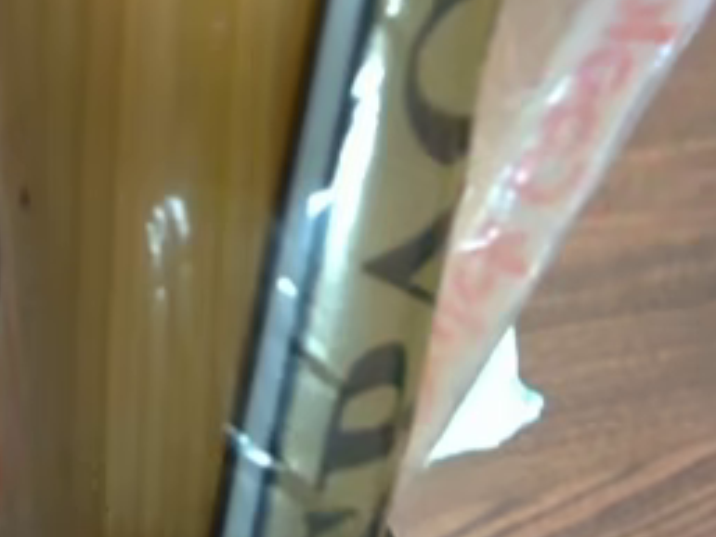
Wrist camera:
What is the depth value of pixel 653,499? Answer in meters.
about 0.532 meters
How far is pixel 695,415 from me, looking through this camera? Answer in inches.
about 21.6 inches
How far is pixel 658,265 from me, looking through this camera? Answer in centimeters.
about 55.3 centimeters
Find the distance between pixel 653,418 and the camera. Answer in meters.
about 0.539 meters
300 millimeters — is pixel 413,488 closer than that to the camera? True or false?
false
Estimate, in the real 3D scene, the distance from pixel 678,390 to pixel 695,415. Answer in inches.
about 0.6 inches
